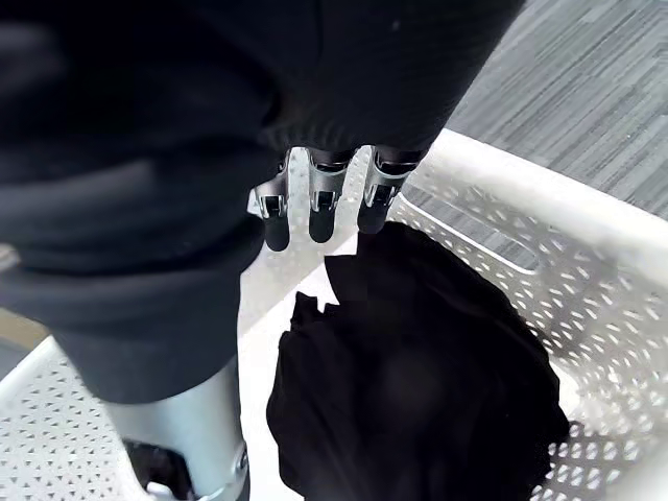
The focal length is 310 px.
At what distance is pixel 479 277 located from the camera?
10.23 inches

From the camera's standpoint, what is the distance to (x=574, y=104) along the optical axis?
708 millimetres

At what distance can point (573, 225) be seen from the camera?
0.532 feet

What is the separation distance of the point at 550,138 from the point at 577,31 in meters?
0.375

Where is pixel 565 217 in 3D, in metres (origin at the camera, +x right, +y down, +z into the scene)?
(0.124, -0.024, 0.163)

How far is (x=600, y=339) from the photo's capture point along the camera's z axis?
196mm

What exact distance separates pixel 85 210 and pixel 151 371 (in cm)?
3.1

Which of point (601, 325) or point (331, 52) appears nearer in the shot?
point (331, 52)

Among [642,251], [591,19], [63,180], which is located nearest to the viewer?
[63,180]

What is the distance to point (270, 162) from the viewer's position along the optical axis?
64 millimetres

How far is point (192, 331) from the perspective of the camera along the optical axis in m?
0.058

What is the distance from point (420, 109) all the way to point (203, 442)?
8.6cm

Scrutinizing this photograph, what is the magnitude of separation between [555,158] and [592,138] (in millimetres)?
81

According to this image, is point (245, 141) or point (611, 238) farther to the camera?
point (611, 238)

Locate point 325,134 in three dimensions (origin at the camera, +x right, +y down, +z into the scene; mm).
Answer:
(0, -30, 72)

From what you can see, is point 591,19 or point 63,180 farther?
point 591,19

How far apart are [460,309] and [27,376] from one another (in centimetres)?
31.3

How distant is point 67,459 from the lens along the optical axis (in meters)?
0.244

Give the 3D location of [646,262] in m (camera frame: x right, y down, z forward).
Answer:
(0.152, 0.000, 0.147)

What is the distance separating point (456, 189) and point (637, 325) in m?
0.122

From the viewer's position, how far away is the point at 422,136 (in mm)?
82

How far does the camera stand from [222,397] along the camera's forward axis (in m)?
0.069

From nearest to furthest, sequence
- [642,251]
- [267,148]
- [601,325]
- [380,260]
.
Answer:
[267,148], [642,251], [601,325], [380,260]
